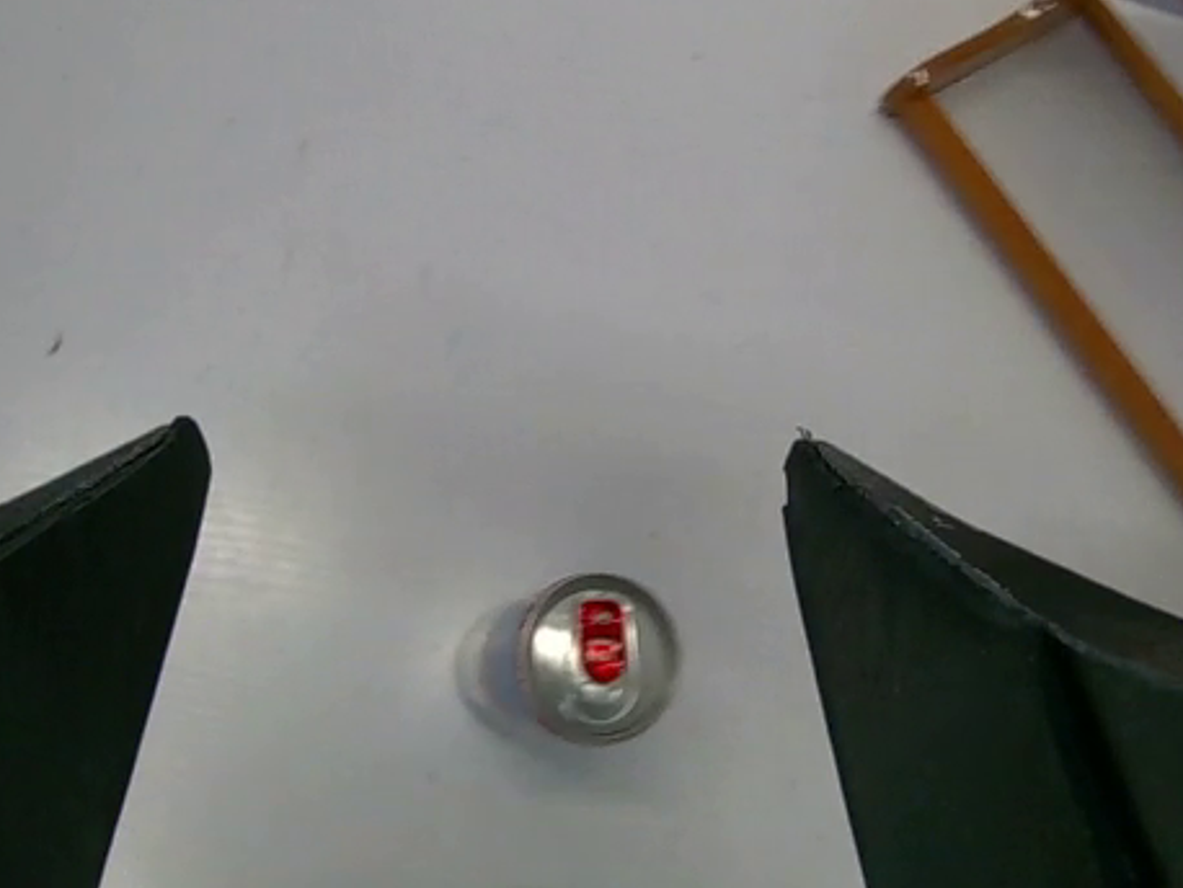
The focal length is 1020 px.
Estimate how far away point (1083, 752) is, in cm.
6.9
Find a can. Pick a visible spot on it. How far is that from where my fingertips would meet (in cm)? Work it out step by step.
Where the fingertips would meet: pixel (493, 457), depth ≈ 14.9 cm
Can: pixel (574, 659), depth ≈ 30.9 cm
Forward = object depth − fingertip depth = 30.9 − 14.9 = 16.0 cm
Right of the fingertips ≈ 1.9 cm
Down from the fingertips ≈ 8.1 cm
Total distance = √(forward² + right² + down²) = √(16.0² + 1.9² + 8.1²) = 18.0 cm
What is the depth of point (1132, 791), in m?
0.063
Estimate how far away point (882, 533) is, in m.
0.109
